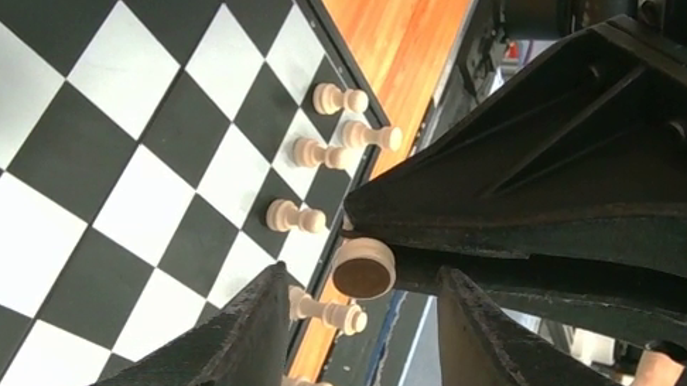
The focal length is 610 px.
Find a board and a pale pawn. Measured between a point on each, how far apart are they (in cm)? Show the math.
Board: pixel (30, 232), depth ≈ 19.6 cm
Pale pawn: pixel (289, 218), depth ≈ 29.8 cm
Offset in the image plane ≈ 7.0 cm
Depth offset = 29.8 - 19.6 = 10.2 cm
Total distance = sqrt(offset in the image plane^2 + depth offset^2) = sqrt(7.0^2 + 10.2^2) = 12.4 cm
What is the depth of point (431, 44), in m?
0.48
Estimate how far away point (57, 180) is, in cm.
20.1
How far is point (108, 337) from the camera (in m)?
0.23
